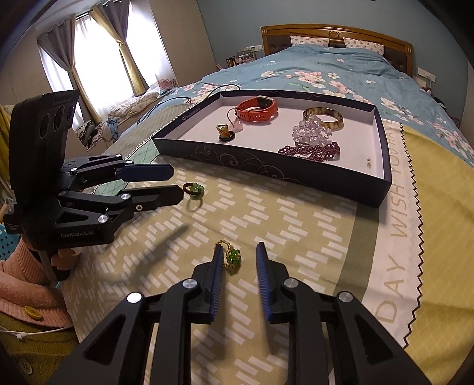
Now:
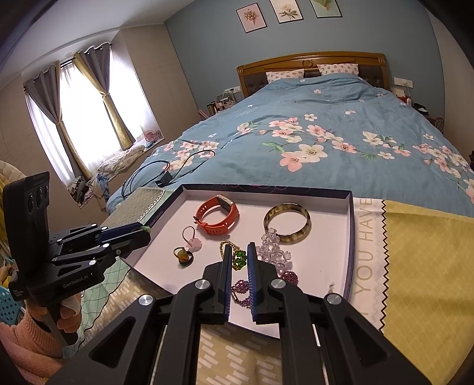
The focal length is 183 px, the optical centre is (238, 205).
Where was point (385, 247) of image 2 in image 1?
[406, 151]
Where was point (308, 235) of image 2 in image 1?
[342, 129]
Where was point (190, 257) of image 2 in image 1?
[231, 135]
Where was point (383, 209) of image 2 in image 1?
[401, 128]
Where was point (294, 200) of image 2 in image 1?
[327, 106]
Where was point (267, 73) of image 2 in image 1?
[292, 36]
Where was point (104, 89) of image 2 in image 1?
[121, 38]
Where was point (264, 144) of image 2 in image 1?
[290, 84]
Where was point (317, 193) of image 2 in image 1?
[347, 103]
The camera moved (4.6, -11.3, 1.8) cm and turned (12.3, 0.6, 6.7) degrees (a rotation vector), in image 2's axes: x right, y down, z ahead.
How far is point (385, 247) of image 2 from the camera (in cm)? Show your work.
Match in image 1: (406, 151)
Lens distortion: too large to triangulate
Estimated depth: about 15.8 cm
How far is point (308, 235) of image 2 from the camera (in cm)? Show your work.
Match in image 1: (342, 129)
Lens distortion: too large to triangulate
Estimated depth: about 21.1 cm
